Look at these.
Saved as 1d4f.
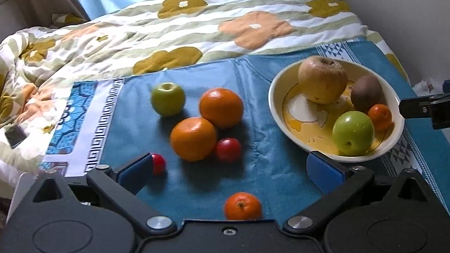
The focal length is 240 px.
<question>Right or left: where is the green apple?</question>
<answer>right</answer>
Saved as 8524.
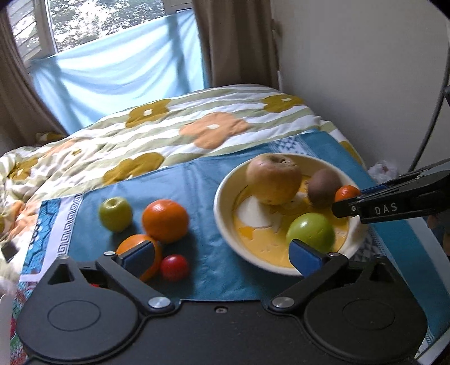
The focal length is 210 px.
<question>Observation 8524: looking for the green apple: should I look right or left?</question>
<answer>left</answer>
